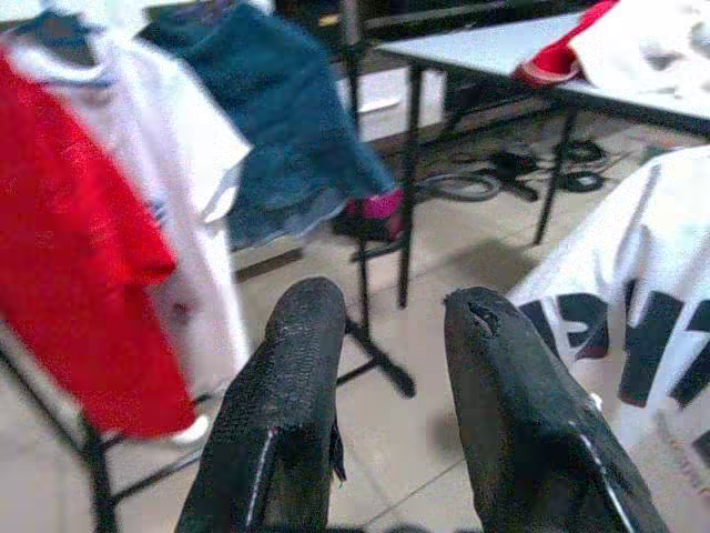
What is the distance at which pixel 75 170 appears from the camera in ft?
1.60

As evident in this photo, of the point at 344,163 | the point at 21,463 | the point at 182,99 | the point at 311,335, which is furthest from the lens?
the point at 21,463

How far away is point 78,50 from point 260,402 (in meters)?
0.63

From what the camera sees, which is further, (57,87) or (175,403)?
(175,403)

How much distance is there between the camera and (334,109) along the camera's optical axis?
0.63 meters

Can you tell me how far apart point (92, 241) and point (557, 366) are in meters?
0.57

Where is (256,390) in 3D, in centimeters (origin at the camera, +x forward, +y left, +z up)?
(6.4, 1.4, -1.7)

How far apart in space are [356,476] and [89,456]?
49.1cm

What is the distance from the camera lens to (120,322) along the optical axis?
2.002 feet

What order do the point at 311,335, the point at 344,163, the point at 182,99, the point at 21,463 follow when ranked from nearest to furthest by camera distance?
1. the point at 311,335
2. the point at 182,99
3. the point at 344,163
4. the point at 21,463

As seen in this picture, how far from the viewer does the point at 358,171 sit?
66.2 cm

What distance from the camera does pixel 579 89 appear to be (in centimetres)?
56.7

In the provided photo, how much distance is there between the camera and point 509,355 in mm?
69

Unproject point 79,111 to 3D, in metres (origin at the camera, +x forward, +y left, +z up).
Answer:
(0.551, 0.338, 0.191)

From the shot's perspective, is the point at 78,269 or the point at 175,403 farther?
the point at 175,403

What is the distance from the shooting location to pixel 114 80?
53.0 cm

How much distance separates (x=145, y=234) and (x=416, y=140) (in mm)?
588

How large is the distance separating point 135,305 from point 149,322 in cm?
3.7

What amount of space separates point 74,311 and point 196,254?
0.18 metres

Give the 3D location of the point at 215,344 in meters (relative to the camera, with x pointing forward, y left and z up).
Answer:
(0.718, 0.223, -0.123)

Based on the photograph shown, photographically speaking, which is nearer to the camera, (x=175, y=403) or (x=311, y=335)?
(x=311, y=335)

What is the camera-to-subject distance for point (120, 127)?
1.827 feet

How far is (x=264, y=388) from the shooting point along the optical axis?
6.3 cm
